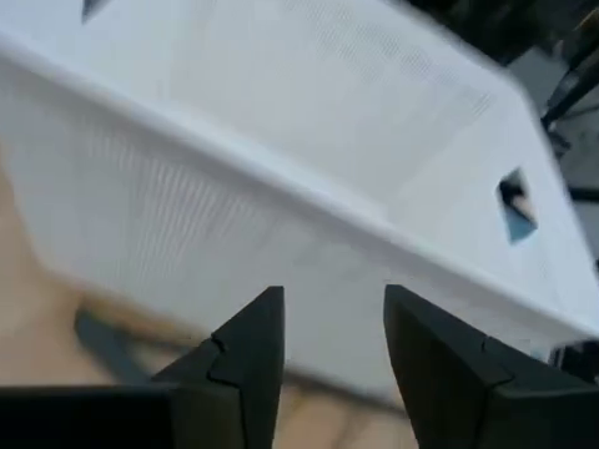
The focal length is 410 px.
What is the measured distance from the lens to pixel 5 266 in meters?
0.31

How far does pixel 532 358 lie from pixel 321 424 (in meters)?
0.33

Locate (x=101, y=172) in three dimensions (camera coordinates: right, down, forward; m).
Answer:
(-0.097, -0.025, 0.196)

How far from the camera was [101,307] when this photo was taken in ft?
1.05

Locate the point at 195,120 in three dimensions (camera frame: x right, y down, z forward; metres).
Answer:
(-0.122, -0.121, 0.471)

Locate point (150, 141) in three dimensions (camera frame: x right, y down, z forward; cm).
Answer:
(-6.3, -3.5, 16.9)

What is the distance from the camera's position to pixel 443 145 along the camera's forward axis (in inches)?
18.63

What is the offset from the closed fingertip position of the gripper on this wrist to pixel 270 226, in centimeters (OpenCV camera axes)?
(-2.3, -1.9, 8.8)

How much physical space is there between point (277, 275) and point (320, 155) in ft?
0.98

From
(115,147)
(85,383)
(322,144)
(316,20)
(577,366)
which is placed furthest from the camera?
(577,366)

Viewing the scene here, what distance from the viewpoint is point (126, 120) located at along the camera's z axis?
0.16m

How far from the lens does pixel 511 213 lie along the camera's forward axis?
0.34 m

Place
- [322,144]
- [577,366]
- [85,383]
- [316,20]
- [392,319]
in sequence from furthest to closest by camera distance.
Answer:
[577,366] → [322,144] → [316,20] → [85,383] → [392,319]

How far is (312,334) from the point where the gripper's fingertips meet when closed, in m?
0.19

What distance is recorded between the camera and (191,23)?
1.344 ft

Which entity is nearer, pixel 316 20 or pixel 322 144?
pixel 316 20

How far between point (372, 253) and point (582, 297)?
0.15m

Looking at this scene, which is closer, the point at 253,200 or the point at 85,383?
the point at 253,200

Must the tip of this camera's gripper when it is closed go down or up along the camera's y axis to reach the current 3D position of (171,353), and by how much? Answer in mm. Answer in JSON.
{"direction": "down", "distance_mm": 84}

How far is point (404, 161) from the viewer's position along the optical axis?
49.7 centimetres

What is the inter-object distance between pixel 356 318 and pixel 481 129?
282 mm

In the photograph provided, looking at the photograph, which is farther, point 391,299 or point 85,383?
point 85,383

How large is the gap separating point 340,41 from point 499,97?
0.578ft

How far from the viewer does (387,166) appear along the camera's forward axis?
0.51 m

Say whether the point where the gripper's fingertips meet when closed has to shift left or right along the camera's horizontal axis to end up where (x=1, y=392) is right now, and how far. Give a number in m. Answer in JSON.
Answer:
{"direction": "left", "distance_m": 0.035}

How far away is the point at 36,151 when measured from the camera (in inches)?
7.67

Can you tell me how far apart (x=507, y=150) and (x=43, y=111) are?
370mm
